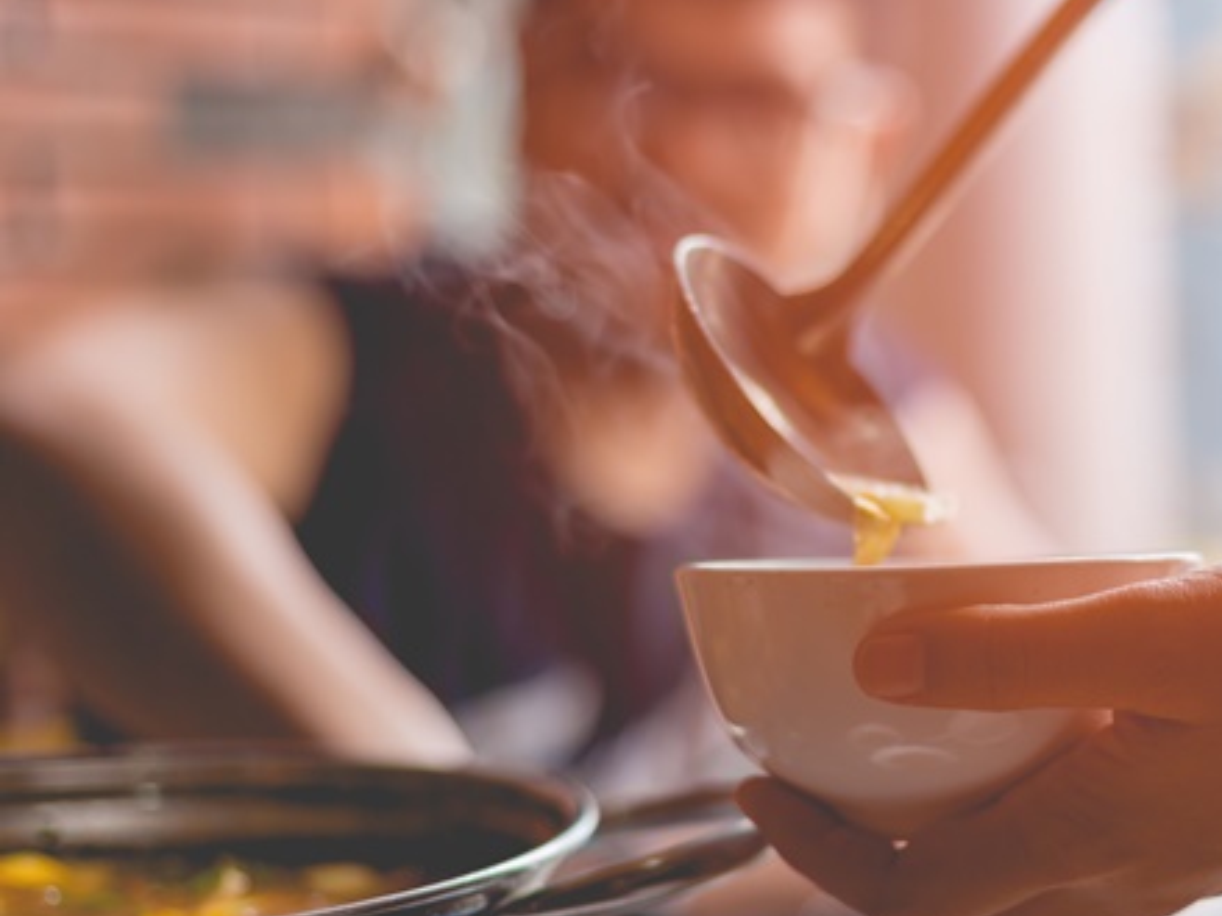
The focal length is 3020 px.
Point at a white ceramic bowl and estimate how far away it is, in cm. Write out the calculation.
Location: (828, 711)
Endpoints: (705, 677), (1195, 561)
Span in pixels = √((1195 − 705)² + (677 − 561)²) = 504 px
Actual span ≈ 10.9 cm
Depth = focal length × actual span ÷ span in pixels = 3020 × 10.9 ÷ 504 = 65.3 cm
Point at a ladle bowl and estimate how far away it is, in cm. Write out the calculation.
Location: (780, 385)
Endpoints: (677, 246), (908, 488)
Span in pixels = √((908 − 677)² + (488 − 246)²) = 335 px
Actual span ≈ 8.4 cm
Depth = focal length × actual span ÷ span in pixels = 3020 × 8.4 ÷ 335 = 75.7 cm
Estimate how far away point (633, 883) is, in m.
0.667
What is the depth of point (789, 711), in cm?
65.9
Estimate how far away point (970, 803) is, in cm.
67.2
